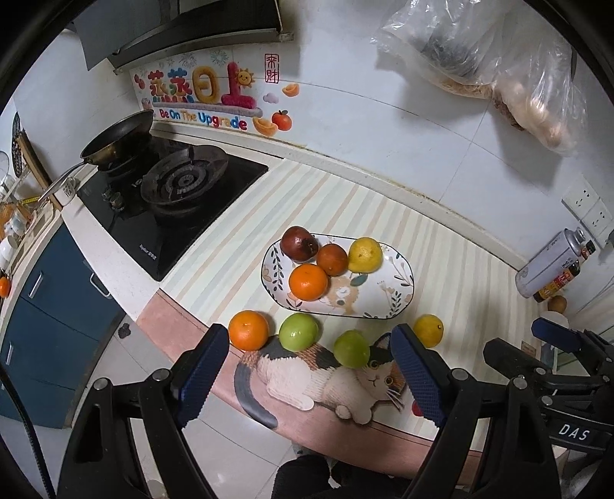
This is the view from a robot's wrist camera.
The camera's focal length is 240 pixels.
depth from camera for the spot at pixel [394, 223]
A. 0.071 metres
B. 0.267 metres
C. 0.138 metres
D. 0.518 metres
D. 0.518 metres
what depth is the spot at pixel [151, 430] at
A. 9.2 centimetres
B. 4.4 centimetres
B. 4.4 centimetres
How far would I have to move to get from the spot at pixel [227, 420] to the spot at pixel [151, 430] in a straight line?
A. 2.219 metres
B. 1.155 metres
B. 1.155 metres
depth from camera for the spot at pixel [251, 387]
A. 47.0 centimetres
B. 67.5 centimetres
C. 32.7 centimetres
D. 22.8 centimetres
C. 32.7 centimetres
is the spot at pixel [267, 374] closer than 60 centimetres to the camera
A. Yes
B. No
A. Yes
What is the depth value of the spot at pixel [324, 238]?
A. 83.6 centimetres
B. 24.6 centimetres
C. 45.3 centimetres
C. 45.3 centimetres
